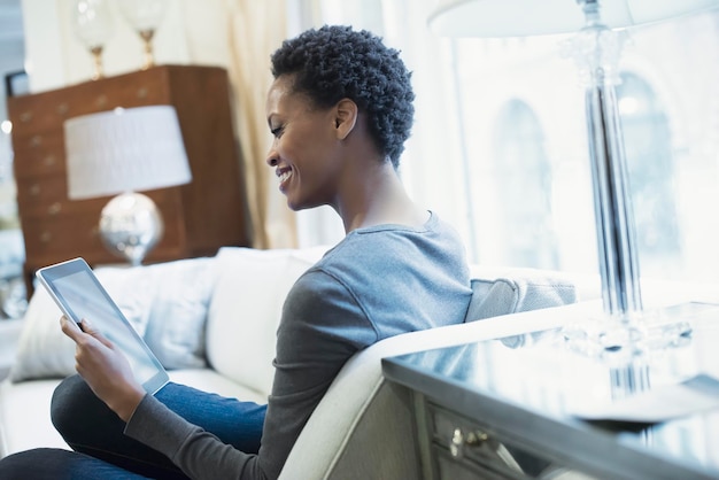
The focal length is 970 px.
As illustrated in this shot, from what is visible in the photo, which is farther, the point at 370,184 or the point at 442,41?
the point at 442,41

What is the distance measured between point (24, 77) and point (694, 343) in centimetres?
572

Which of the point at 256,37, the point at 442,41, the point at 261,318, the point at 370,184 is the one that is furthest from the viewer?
the point at 256,37

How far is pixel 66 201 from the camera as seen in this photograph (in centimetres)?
407

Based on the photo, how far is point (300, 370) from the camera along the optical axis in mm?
1158

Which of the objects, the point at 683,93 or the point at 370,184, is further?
the point at 683,93

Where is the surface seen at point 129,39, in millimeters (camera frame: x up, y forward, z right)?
(923, 4445, -1060)

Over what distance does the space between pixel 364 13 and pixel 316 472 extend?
235 centimetres

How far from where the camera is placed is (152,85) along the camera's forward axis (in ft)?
12.3

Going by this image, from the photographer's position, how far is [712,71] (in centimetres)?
235

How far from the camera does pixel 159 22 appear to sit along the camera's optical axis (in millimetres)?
3975

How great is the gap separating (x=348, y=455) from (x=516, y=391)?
27 cm

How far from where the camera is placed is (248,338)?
2.38 m

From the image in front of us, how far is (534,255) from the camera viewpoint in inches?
118

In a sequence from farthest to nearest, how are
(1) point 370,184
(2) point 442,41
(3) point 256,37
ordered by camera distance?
(3) point 256,37 → (2) point 442,41 → (1) point 370,184

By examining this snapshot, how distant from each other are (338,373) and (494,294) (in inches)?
13.9

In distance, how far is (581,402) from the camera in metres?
0.86

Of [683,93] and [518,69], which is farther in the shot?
[518,69]

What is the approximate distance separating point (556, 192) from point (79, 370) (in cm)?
179

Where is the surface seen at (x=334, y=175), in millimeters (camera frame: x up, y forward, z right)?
(93, 1385, -35)

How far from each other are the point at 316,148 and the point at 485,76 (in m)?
1.72

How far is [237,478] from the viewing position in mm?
1219

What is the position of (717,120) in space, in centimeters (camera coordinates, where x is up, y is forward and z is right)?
(29, 236, 87)
